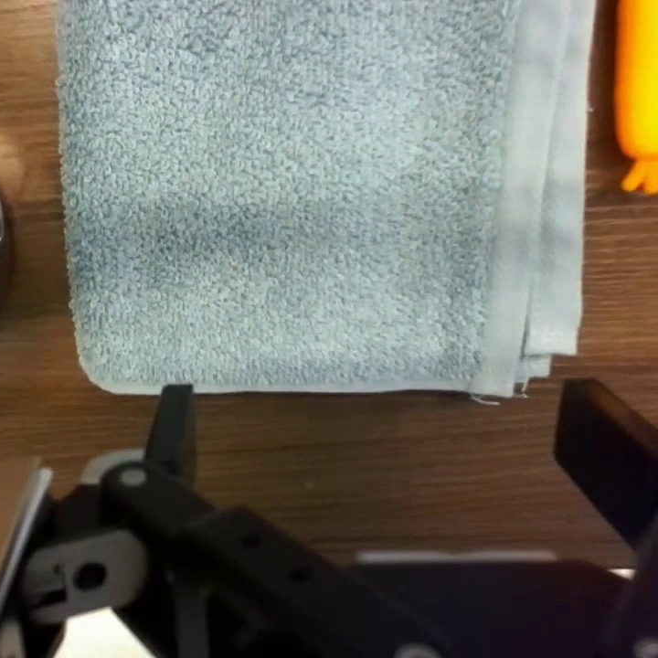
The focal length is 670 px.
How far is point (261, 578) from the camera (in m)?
0.08
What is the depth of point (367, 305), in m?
0.22
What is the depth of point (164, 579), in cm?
10.0
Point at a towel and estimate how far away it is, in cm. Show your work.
Position in the image: (322, 227)
Opposite edges: (65, 197), (581, 197)
Apparent size = 581 - 65 = 516 px
Physical size ~ 16.8 cm
Depth = focal length * physical size / apparent size = 670 * 16.8 / 516 = 21.8 cm
